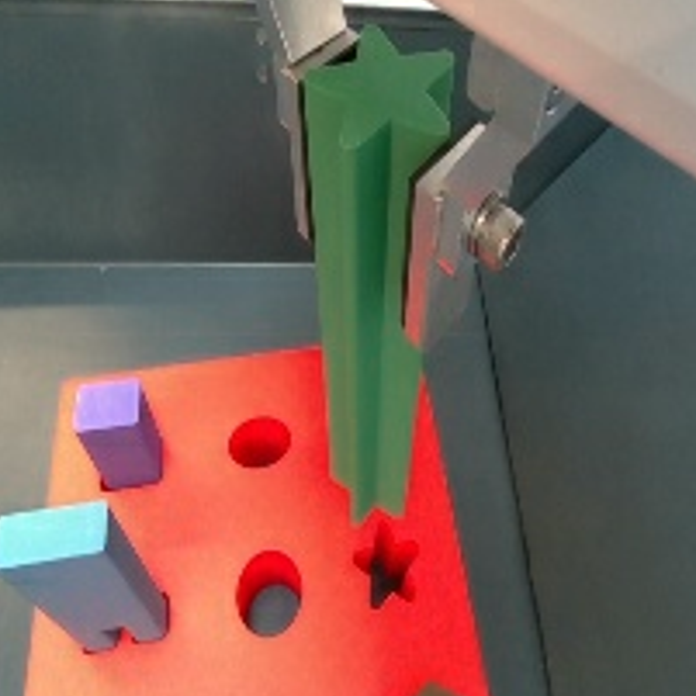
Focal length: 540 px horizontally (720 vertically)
* **greater camera distance (the surface at <126, 427>, the surface at <19, 600>):** The surface at <19, 600>.
* **greater camera distance (the surface at <254, 323>, the surface at <102, 12>):** The surface at <254, 323>.
* **viewer distance to the surface at <257, 590>:** 32 centimeters.
* **sensor-to-surface at <631, 583> distance:** 30 centimeters.
* **the surface at <372, 552> distance from viewpoint:** 31 centimeters.
